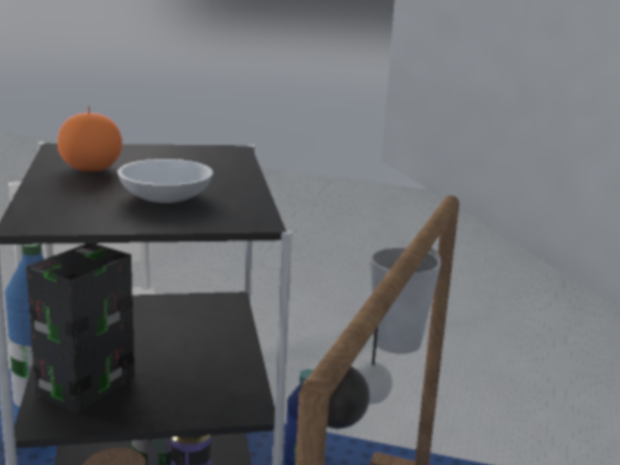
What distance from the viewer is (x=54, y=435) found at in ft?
2.998

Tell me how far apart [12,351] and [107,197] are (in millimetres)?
485

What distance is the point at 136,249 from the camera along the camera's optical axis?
271.4cm

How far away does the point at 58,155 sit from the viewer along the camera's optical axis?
1105mm

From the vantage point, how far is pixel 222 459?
4.179 feet

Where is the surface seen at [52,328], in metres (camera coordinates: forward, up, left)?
(0.933, -0.108, 0.290)

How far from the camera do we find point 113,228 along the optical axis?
2.807 feet

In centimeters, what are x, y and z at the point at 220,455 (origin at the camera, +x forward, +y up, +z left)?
(128.4, -35.0, 13.9)

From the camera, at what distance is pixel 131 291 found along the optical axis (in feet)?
3.247

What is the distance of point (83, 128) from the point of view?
1003 millimetres

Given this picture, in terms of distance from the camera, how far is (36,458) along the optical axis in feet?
4.186

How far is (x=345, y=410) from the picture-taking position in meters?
0.684

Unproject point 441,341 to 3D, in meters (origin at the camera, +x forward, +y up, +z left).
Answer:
(1.180, -0.159, -0.192)
